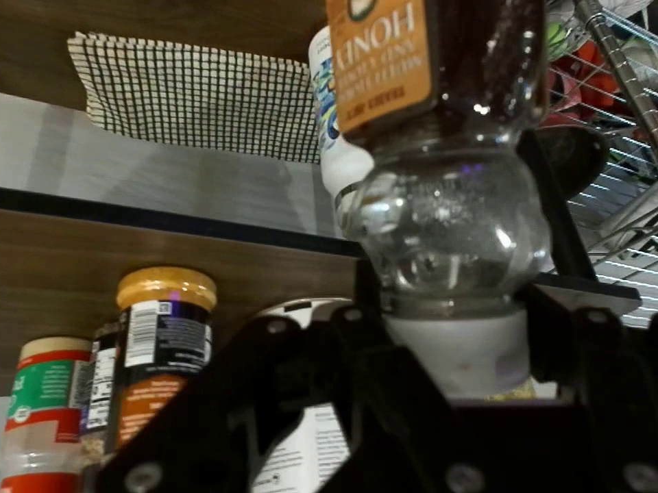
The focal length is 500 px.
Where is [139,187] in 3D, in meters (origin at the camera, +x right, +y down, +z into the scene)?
(-0.290, -0.091, 0.781)

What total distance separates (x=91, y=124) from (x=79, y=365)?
0.553 meters

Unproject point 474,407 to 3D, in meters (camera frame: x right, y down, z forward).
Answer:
(0.028, 0.031, 0.096)

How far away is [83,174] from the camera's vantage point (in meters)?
0.744

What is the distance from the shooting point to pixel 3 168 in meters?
0.687

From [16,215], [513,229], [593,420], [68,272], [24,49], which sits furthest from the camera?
[24,49]

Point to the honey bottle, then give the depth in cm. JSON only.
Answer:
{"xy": [451, 205], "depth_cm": 13.4}

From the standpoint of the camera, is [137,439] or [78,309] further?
[78,309]

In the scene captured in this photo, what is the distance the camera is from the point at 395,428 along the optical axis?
0.081 metres

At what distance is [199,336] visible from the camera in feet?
0.915

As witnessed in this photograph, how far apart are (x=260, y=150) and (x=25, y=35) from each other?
0.308m

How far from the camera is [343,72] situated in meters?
0.149

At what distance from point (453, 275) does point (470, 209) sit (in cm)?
1.8

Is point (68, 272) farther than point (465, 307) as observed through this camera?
Yes

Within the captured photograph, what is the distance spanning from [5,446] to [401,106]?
335mm

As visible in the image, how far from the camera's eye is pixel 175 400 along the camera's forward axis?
0.315 ft

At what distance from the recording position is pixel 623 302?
1.375 ft

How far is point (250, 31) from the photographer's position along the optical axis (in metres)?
0.579
